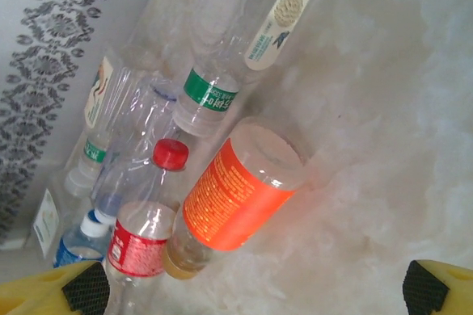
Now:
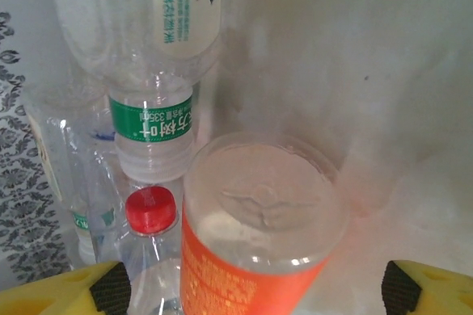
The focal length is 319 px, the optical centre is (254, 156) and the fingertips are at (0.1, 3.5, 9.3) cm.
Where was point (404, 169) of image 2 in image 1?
[341, 168]
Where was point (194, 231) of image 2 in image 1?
[234, 151]
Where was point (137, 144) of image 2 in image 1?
[194, 104]
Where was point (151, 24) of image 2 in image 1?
[248, 46]
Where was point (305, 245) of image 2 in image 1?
[283, 178]
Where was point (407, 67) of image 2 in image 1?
[359, 117]
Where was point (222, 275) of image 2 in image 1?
[238, 179]
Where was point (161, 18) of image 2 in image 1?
[253, 46]
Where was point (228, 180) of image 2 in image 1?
[256, 137]
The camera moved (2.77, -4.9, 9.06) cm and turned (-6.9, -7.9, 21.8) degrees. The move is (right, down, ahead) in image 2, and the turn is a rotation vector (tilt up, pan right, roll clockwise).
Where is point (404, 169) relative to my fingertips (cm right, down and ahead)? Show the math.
In image 1: (341, 168)
Lens distortion: small
Without the rotation = (341, 168) rotated by (6.9, 7.9, -21.8) degrees = (381, 86)
Shift in y = 86 − 169 = -83 px
Pixels from centre = 86 − 156 = -70 px
Depth = (focal length × move down − pixels from centre × move ahead) / shift = (319 × (-4.9) − (-70) × 9.06) / (-83) = (-1563.1 − (-634.2)) / (-83) = -928.9 / (-83) = 11.2 cm
Right of the camera = (x − centre x) × depth / focal length = (404 − 254) × 11.2 / 319 = 5.3 cm
Down from the camera = (y − centre y) × depth / focal length = (169 − 156) × 11.2 / 319 = 0.5 cm
From the fingertips = (right, down, depth) − fingertips = (5.3, 0.5, 11.2) − (0.1, 3.5, 9.3) = (5.2, -3.0, 1.9) cm
Would the fingertips close on that exact spot? no
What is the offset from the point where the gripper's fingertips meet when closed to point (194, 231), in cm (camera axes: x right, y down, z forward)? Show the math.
In image 1: (234, 151)
Lens distortion: small
Without the rotation = (234, 151) rotated by (6.9, 7.9, -21.8) degrees = (269, 113)
Shift in y = 113 − 231 = -118 px
Pixels from centre = 113 − 156 = -43 px
Depth = (focal length × move down − pixels from centre × move ahead) / shift = (319 × (-4.9) − (-43) × 9.06) / (-118) = (-1563.1 − (-389.58)) / (-118) = -1173.52 / (-118) = 9.9 cm
Right of the camera = (x − centre x) × depth / focal length = (194 − 254) × 9.9 / 319 = -1.9 cm
Down from the camera = (y − centre y) × depth / focal length = (231 − 156) × 9.9 / 319 = 2.3 cm
From the fingertips = (right, down, depth) − fingertips = (-1.9, 2.3, 9.9) − (0.1, 3.5, 9.3) = (-2.0, -1.2, 0.6) cm
Would the fingertips close on that exact spot? maybe
